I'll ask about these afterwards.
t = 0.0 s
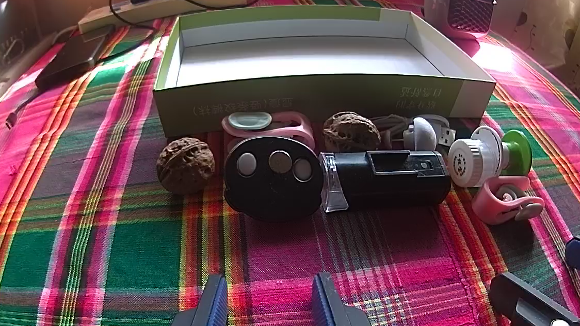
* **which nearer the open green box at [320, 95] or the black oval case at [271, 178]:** the black oval case
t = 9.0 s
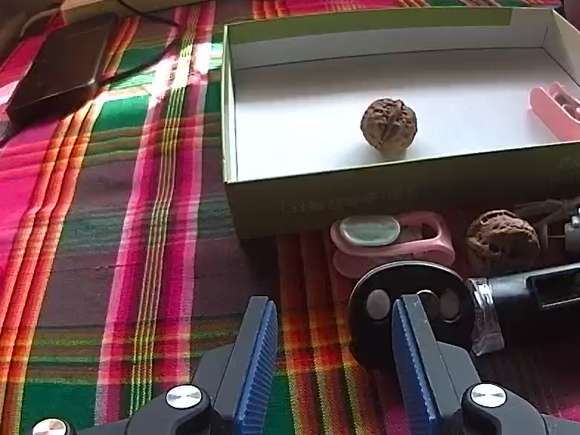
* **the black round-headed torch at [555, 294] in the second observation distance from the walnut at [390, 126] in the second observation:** 11.1 cm
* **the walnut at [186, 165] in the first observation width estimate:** 2.9 cm
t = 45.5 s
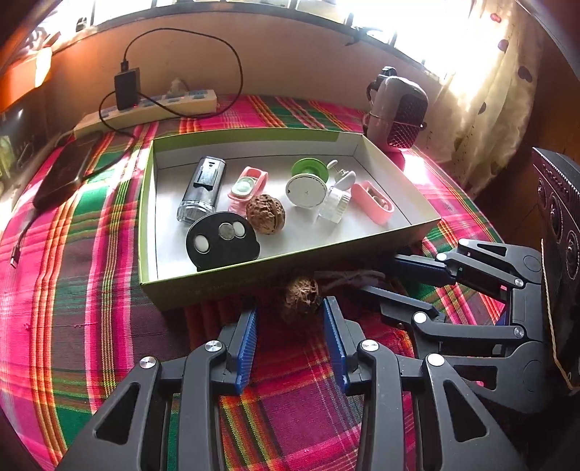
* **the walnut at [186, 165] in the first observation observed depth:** 14.7 cm
